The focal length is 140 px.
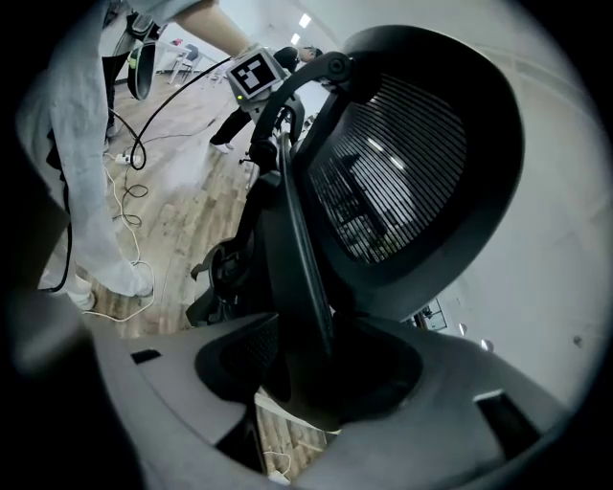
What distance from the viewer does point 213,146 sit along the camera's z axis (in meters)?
1.498

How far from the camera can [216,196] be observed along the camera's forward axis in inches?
49.10

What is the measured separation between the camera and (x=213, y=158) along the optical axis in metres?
1.418

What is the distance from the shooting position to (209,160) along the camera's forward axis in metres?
1.356

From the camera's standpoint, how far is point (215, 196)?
123.8cm

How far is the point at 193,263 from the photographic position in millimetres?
837

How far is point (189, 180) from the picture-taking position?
3.451ft

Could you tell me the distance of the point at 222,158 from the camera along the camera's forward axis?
155.1 centimetres
